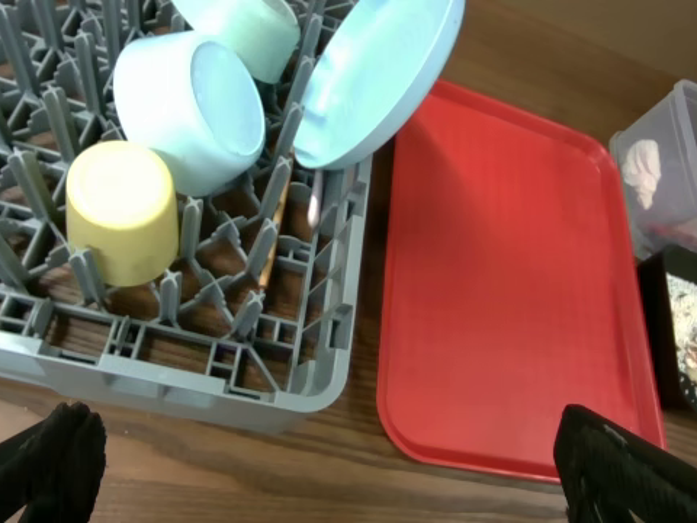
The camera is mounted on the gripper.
Distance of pixel <681, 262> from the lens? Answer in centimetres. Answer: 55.2 cm
Which lies at a shorter distance from the camera: pixel <465, 285> or pixel <124, 471>? Answer: pixel <124, 471>
If I'm looking through this camera, how far away is pixel <549, 301>? Answer in centimetres. Answer: 48.9 cm
